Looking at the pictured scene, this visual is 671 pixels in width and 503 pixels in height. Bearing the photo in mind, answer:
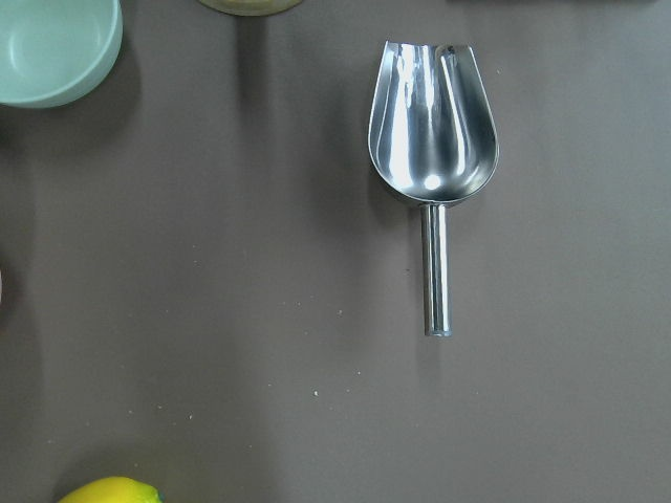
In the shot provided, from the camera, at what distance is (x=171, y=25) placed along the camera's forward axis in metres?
0.394

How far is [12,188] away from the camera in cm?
37.7

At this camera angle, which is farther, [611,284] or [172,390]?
[611,284]

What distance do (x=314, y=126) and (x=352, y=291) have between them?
0.138 metres

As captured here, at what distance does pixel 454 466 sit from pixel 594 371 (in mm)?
137

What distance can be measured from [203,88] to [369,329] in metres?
0.235

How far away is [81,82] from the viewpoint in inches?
13.15

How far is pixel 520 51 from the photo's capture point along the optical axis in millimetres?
408

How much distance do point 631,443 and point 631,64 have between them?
12.43 inches

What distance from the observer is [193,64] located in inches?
15.45

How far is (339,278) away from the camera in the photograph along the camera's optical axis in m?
0.386

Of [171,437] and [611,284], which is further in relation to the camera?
[611,284]

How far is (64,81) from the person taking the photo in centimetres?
38.1

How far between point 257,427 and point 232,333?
0.243ft

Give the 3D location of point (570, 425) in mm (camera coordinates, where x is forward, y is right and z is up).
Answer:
(386, 187, -141)

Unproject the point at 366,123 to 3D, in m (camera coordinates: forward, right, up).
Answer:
(0.397, 0.024, 0.104)

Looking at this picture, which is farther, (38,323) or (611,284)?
(611,284)

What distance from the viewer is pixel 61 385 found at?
14.51 inches

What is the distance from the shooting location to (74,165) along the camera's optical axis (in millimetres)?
381

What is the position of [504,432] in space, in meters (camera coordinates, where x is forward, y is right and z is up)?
(0.383, 0.133, -0.144)

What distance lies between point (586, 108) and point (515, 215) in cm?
11.1
